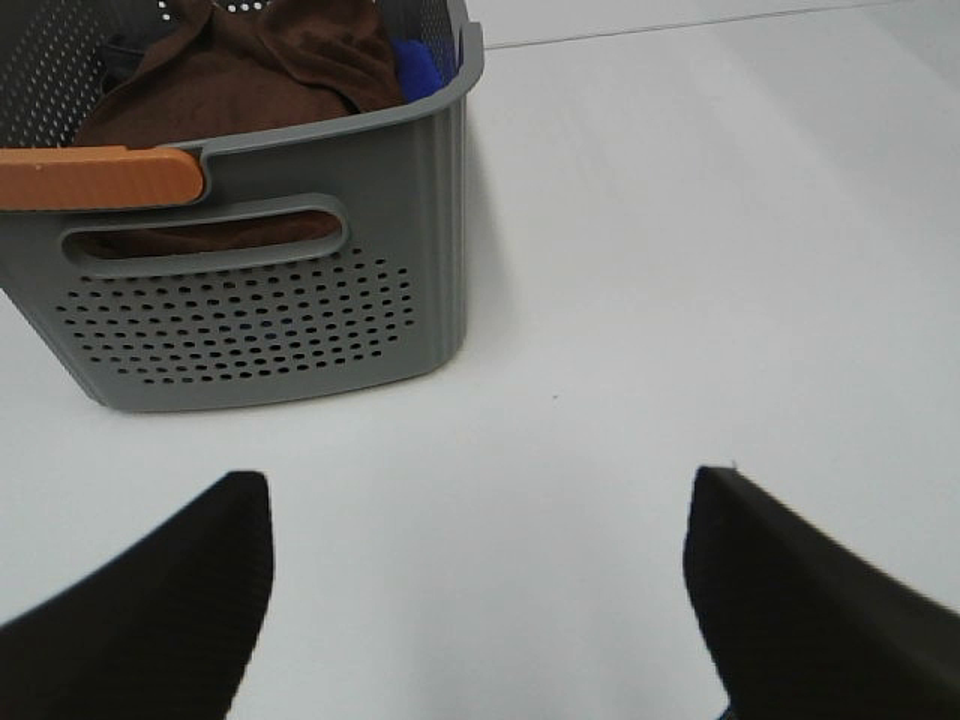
Would a move to the left bring the gripper in line with the grey basket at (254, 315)? Answer yes or no. -> yes
Would a move to the left bring the gripper in line with the orange handle? Answer yes or no. -> yes
How far is it, along the gripper's heading, from the fingertips to the orange handle? -> 18.6 cm
what is distance of the grey basket to the camera -> 36.8 cm
